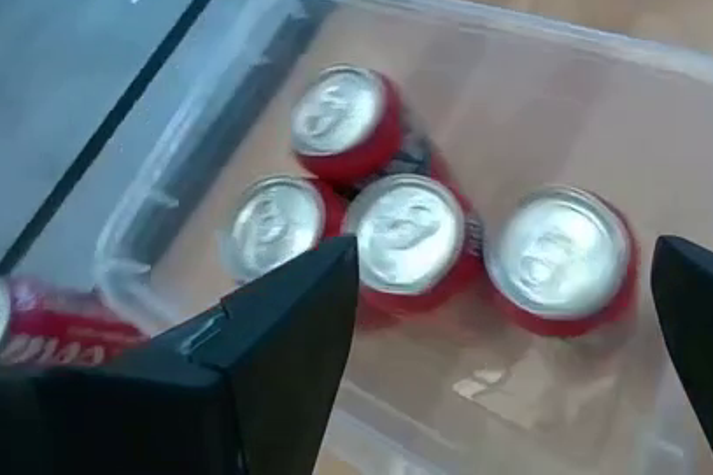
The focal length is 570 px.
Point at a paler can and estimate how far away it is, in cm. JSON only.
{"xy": [414, 223], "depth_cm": 24.8}
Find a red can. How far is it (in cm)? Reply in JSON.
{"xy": [358, 139], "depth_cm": 27.5}
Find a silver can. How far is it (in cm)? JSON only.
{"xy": [288, 211], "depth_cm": 26.8}
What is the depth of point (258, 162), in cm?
44.2
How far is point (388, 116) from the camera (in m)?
0.280
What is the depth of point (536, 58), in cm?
41.1
